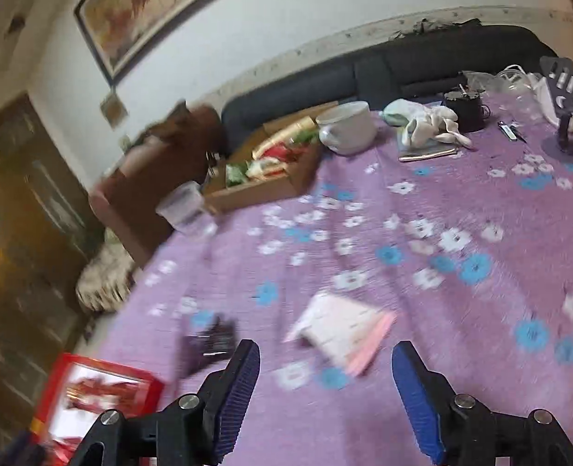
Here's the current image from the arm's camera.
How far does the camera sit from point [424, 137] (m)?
0.326 metres
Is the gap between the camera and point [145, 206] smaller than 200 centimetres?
yes
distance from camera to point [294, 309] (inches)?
9.2 inches
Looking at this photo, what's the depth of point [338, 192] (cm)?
34.5 centimetres
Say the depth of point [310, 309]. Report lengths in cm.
20.6 centimetres
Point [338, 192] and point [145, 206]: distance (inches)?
46.7 inches
